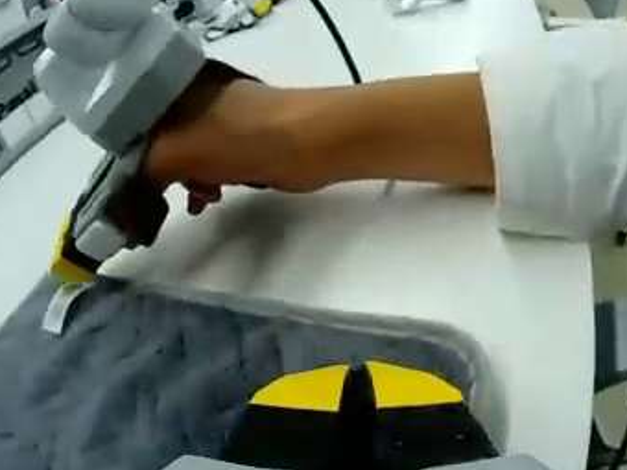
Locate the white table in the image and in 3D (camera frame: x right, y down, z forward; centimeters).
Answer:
(362, 249), at (2.4, 0.7, 19.2)

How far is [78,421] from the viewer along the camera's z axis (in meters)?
0.158

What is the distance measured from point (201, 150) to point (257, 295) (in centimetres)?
7.6

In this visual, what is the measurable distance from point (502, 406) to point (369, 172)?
12.1 centimetres

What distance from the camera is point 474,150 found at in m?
0.160

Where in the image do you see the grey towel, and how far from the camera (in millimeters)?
[104,415], 156 millimeters

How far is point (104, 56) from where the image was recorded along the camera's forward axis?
0.462 ft

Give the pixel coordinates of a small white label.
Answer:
[58, 306]

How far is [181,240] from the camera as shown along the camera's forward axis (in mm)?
256

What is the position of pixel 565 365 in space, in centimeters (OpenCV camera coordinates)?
(8.6, 4.9, 11.1)

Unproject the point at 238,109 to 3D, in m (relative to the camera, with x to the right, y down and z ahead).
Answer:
(-0.036, -0.058, 0.174)

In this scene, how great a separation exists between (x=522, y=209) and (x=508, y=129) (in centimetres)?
3.4

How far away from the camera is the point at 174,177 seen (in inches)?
7.36

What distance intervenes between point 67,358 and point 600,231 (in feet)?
0.956

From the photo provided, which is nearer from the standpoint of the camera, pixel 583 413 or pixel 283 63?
pixel 583 413

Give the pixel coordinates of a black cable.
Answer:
[331, 24]

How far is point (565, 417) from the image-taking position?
0.098 metres

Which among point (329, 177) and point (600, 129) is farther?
point (329, 177)

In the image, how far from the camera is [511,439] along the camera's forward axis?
10.1cm

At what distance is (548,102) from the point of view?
12.8 cm

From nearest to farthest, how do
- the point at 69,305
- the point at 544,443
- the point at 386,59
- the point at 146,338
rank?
the point at 544,443 < the point at 146,338 < the point at 69,305 < the point at 386,59
